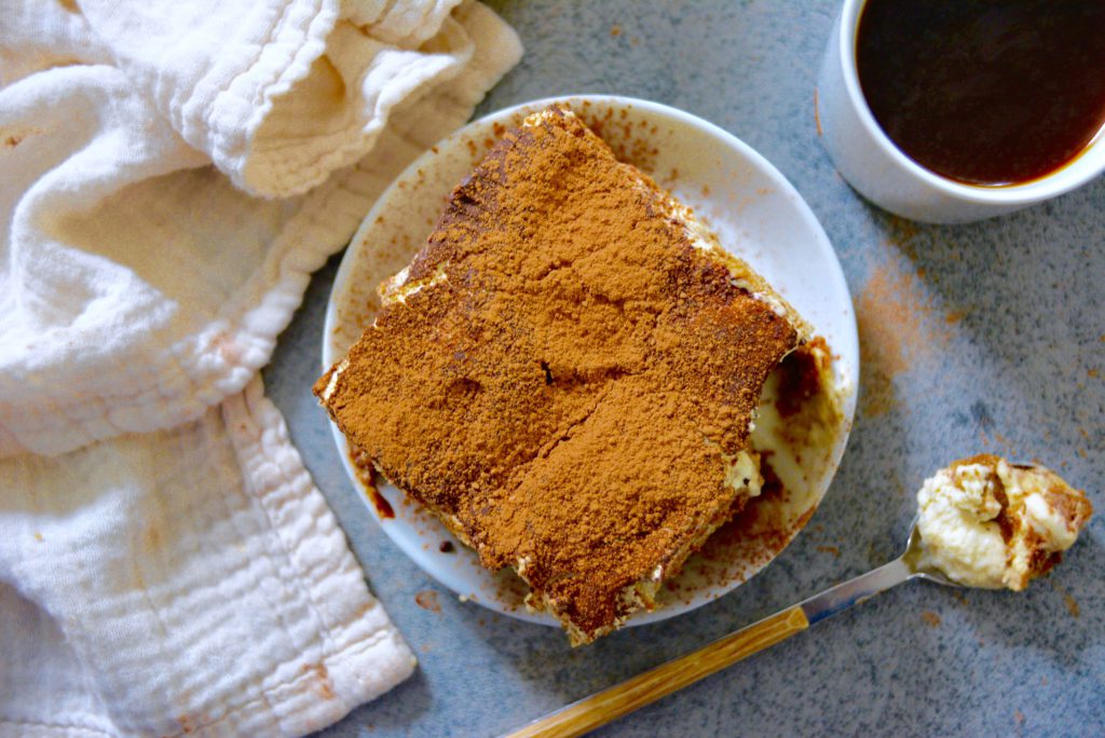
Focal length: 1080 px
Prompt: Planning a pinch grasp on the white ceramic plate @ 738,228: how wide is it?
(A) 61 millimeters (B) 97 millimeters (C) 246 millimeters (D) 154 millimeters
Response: D

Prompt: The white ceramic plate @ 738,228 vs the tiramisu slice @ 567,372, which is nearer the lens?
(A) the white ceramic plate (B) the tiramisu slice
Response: B

